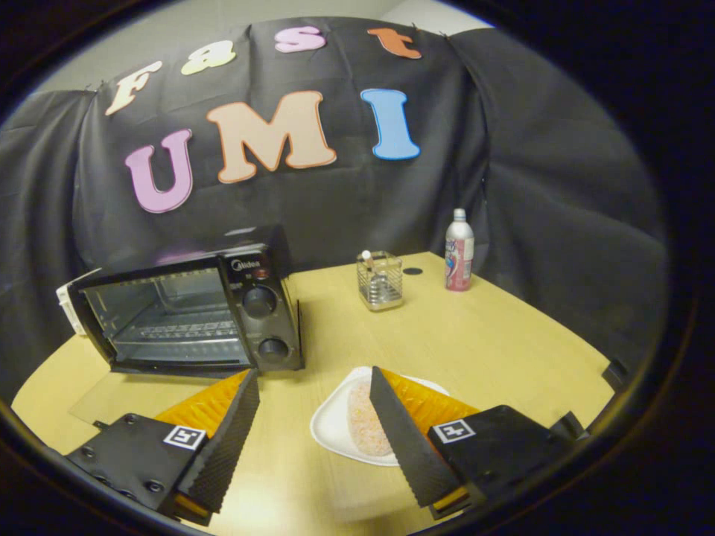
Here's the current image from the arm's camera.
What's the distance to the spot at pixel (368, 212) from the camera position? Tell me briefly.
724 mm.
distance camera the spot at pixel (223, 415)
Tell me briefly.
73 mm.
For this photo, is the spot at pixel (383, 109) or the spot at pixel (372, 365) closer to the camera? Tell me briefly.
I'd say the spot at pixel (372, 365).
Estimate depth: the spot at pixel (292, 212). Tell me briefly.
It's about 673 mm away.
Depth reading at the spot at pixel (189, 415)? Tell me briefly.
65 mm or so.
